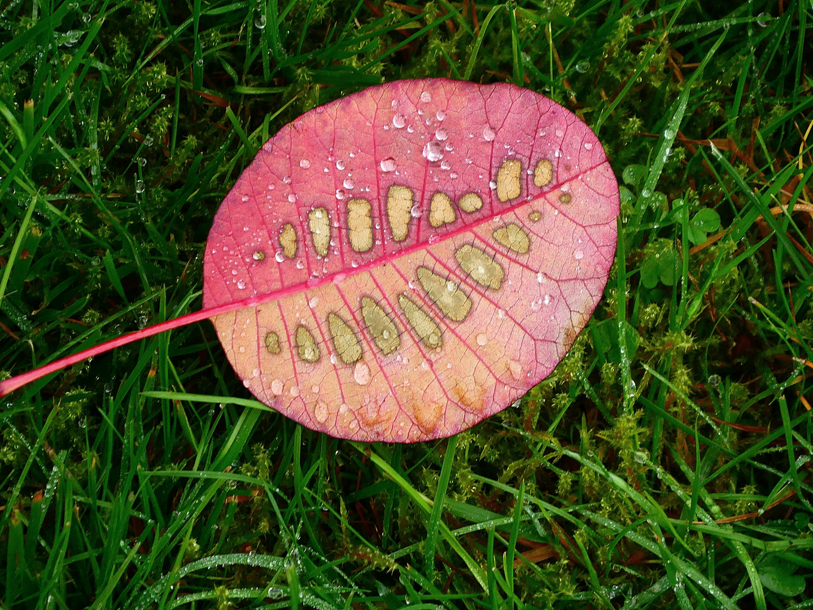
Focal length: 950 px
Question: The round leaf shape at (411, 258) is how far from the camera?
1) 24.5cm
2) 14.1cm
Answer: 2)

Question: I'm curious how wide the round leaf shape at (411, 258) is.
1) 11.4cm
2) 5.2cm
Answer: 2)

